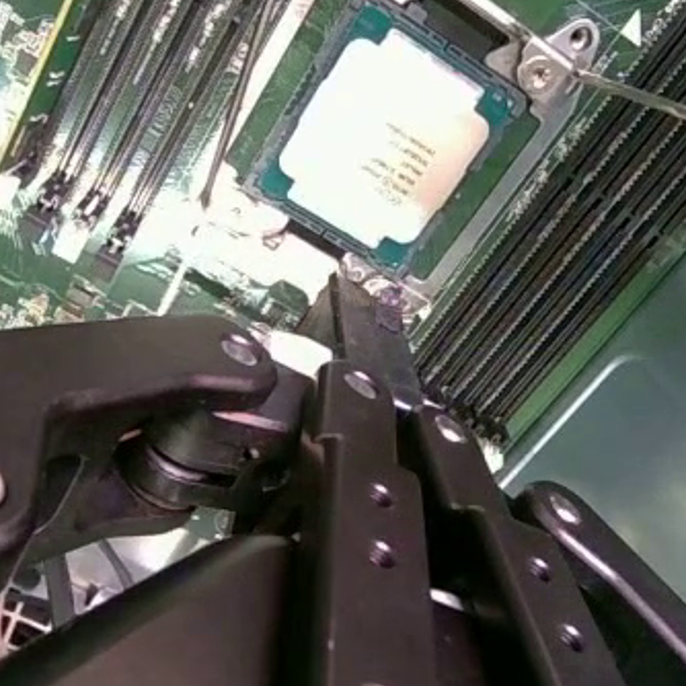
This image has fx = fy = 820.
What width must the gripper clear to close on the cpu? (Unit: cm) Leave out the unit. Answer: 4.3
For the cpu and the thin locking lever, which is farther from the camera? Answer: cpu
